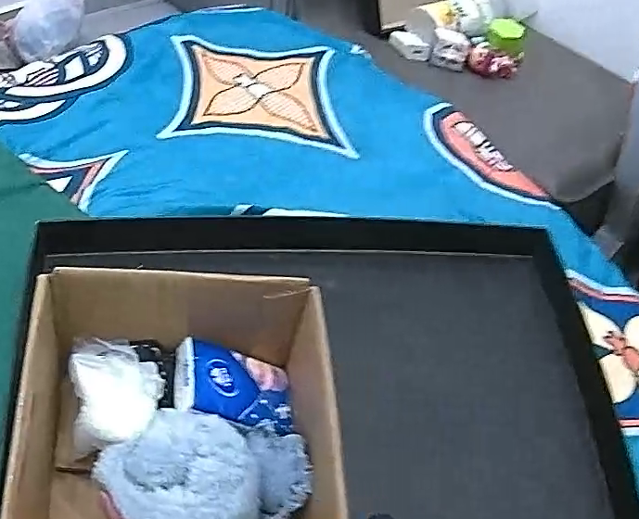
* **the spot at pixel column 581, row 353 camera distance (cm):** 50.2
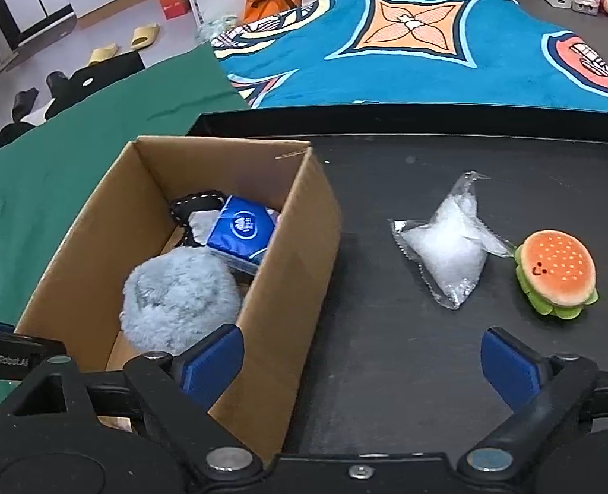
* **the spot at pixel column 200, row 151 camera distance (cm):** 30.1
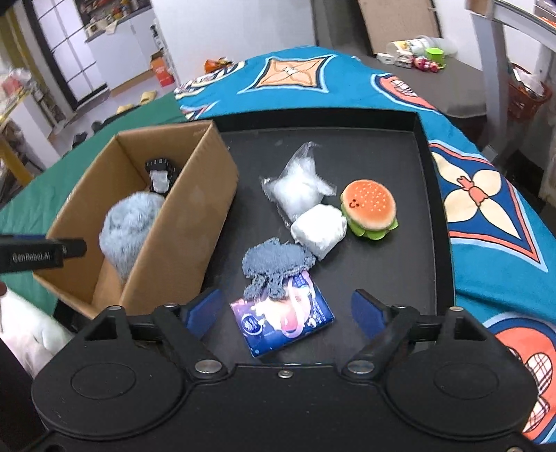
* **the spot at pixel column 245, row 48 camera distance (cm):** 129.4
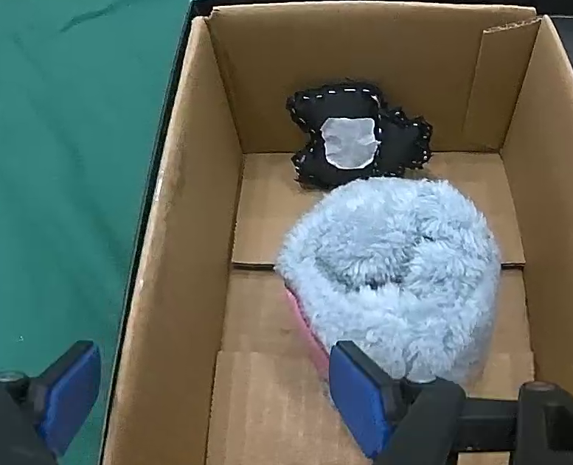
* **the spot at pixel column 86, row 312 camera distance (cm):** 27.4
